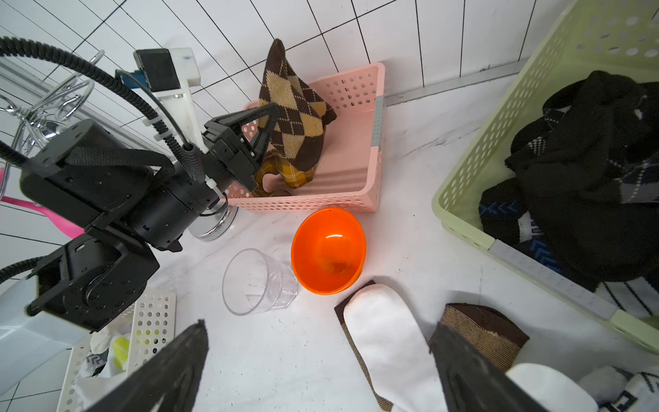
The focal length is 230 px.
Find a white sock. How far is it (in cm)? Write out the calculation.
Location: (385, 332)
Edges: (366, 366), (425, 340)
Size in the image = √((425 - 366)² + (366 - 340)²) = 64 px
Actual size ≈ 7.5 cm
Distance from the camera = focal length · actual size / size in the image = 230 · 7.5 / 64 = 27.0 cm
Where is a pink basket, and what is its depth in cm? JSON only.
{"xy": [344, 185], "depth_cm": 40.3}
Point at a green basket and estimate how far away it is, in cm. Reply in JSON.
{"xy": [589, 27], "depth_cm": 26.9}
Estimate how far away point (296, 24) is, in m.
0.35
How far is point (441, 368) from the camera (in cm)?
9.1
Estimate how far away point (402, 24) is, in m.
0.34
